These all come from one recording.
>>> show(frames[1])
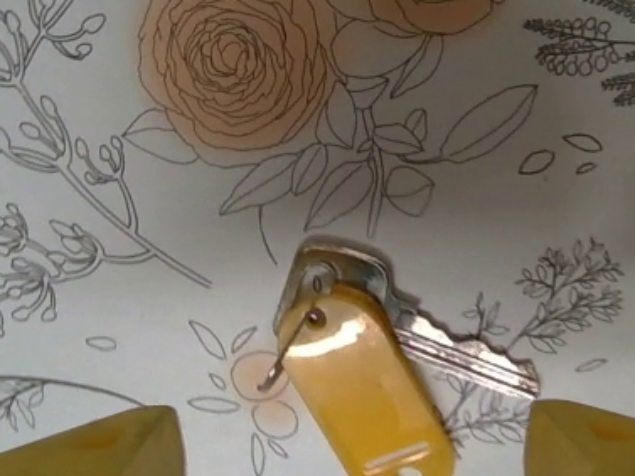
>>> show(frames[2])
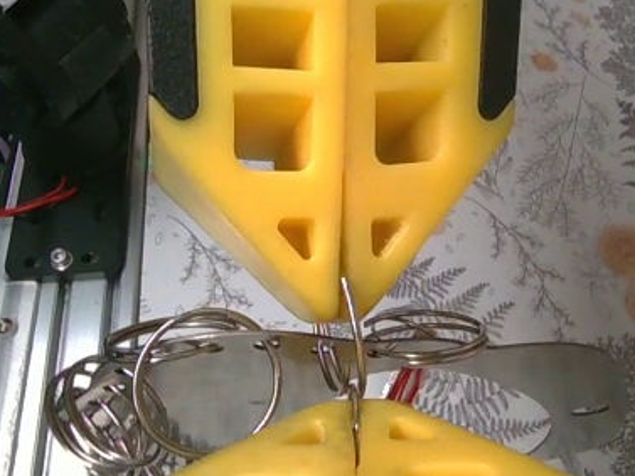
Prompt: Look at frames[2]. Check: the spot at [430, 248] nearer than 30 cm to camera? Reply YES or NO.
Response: NO

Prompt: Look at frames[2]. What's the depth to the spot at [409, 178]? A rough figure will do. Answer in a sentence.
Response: The spot at [409, 178] has a depth from the camera of 9 cm.

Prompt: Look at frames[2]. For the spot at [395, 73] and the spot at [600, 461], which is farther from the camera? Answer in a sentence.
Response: In terms of distance to the camera, between the spot at [395, 73] and the spot at [600, 461] the larger belongs to the spot at [600, 461].

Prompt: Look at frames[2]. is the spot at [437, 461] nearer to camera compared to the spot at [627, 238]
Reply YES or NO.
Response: YES

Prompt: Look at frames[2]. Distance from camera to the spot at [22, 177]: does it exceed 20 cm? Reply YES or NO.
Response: YES

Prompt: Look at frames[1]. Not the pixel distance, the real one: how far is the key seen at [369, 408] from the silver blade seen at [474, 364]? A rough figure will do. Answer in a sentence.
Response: Between the key seen at [369, 408] and the silver blade seen at [474, 364], the distance is 2 cm.

